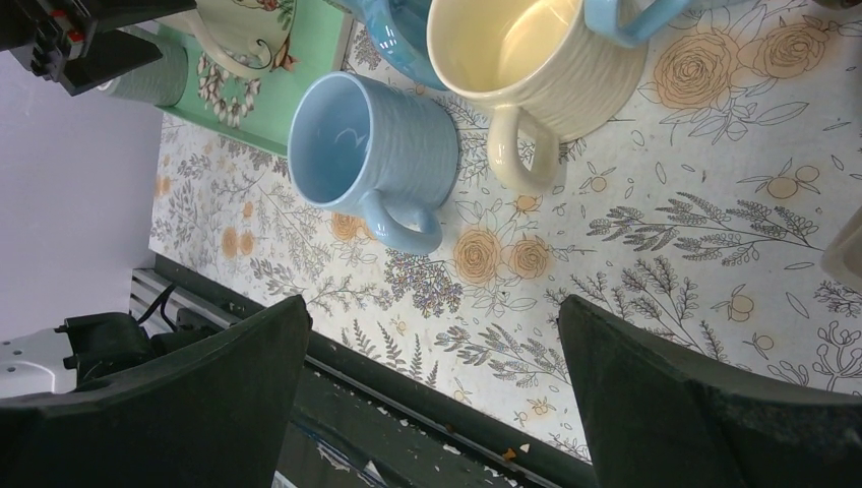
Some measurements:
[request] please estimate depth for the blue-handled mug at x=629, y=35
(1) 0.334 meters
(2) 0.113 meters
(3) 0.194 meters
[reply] 3
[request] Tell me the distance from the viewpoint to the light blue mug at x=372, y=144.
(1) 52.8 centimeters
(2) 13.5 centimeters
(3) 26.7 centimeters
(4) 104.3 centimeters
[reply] 3
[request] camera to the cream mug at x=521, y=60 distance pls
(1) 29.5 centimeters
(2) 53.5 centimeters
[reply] 1
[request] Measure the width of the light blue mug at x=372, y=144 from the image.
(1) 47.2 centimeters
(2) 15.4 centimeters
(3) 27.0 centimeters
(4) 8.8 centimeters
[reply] 4
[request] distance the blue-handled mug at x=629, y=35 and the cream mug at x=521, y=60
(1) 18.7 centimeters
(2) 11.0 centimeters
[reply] 2
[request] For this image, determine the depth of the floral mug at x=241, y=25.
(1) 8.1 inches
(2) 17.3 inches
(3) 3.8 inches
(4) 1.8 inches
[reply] 2
